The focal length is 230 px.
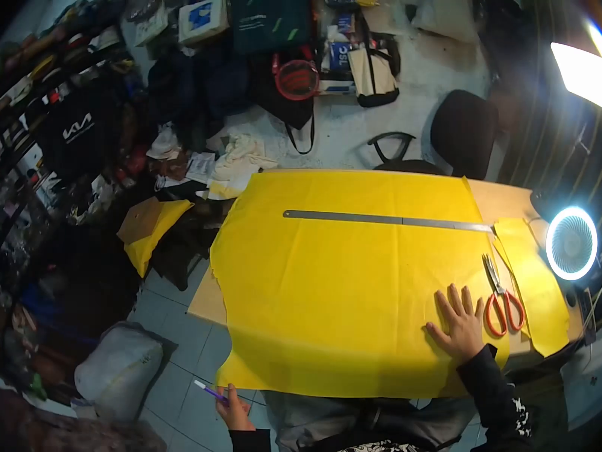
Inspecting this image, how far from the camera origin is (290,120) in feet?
4.168

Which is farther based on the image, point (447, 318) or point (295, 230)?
point (295, 230)

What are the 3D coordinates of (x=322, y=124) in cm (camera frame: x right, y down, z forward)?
(13.3, -61.9, 131.7)

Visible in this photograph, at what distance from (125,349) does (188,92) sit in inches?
62.93

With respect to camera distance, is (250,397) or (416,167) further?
(416,167)

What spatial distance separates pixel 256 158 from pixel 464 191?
1295mm

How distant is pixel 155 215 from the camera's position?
1.238 metres

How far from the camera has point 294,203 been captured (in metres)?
0.690

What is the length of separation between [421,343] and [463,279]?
18.5cm

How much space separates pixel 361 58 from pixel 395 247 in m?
0.881

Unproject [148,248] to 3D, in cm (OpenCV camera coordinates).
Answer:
(-91.6, 13.2, 116.2)

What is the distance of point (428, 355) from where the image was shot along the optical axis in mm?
333

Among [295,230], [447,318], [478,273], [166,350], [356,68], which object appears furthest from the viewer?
[166,350]

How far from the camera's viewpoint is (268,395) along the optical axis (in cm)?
49.3

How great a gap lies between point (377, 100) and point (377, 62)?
217mm

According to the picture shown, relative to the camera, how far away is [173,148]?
1465 mm

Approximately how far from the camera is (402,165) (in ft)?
4.266

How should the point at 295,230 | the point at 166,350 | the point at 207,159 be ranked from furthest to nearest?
1. the point at 207,159
2. the point at 166,350
3. the point at 295,230

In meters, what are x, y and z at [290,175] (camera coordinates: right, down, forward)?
(-0.036, -0.179, 0.809)

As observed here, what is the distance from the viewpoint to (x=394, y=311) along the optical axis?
41.5cm

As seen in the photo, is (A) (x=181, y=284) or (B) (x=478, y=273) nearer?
(B) (x=478, y=273)

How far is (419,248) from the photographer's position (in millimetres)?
499

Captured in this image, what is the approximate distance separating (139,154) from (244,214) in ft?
4.430
